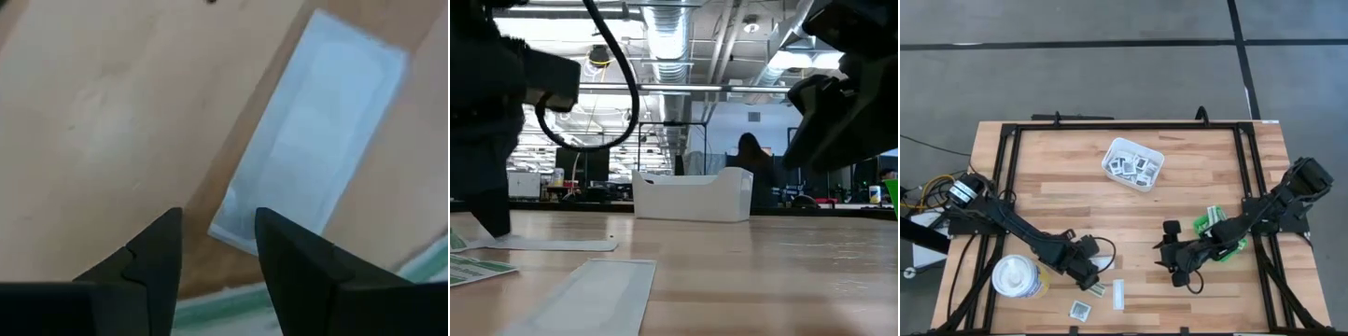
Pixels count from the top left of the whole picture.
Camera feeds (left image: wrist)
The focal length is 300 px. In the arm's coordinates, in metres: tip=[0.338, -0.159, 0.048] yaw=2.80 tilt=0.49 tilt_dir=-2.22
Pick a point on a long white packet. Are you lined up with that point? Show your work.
Long white packet: pixel (313, 131)
Spot straight below the gripper: (219, 223)
Error right in the picture ~ 0.035 m
Error up in the picture ~ 0.035 m
Picture right, in the arm's axes = (cos(yaw), sin(yaw)) = (cos(2.80), sin(2.80)) = (-0.942, 0.335)
Picture up, in the arm's axes = (-sin(yaw), cos(yaw)) = (-0.335, -0.942)
Move = error right * picture right + error up * picture up = 0.035 * (-0.942, 0.335) + 0.035 * (-0.335, -0.942) = (-0.045, -0.021) m
New position = tip + move = (0.338, -0.159) + (-0.045, -0.021) = (0.293, -0.180) m
Length of the move = sqrt((-0.045)**2 + (-0.021)**2) = 0.050 m
Lined up (within 0.02 m)? 0.050 >= 0.02, so no
